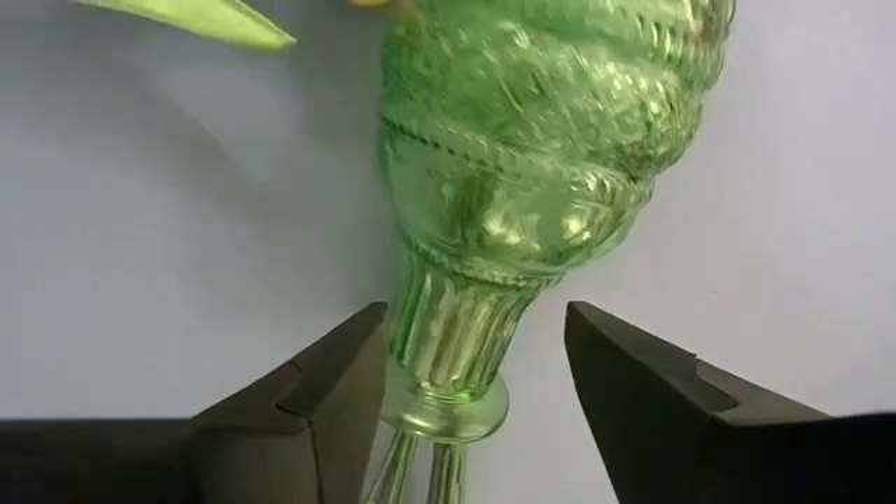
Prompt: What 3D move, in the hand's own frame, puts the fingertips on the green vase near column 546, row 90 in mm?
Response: 9 millimetres right, 53 millimetres up and 4 millimetres back, gripper frame.

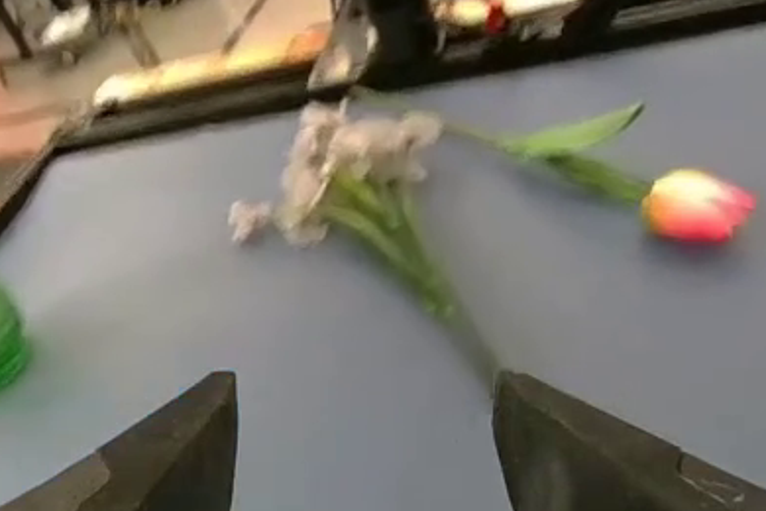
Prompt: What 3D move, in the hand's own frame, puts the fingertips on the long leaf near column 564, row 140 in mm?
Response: 139 millimetres right, 9 millimetres up and 286 millimetres forward, gripper frame.

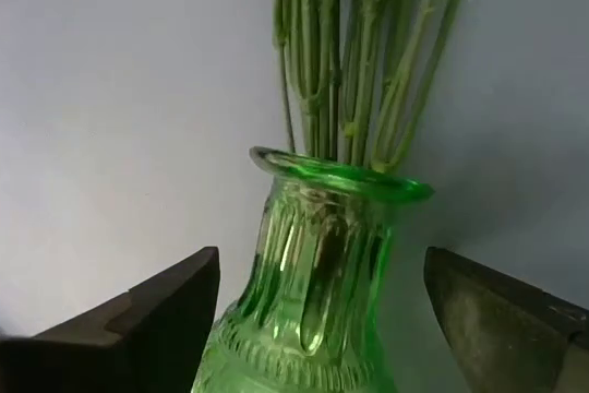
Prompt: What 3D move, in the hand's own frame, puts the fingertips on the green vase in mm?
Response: 9 millimetres left, 6 millimetres down and 28 millimetres back, gripper frame.

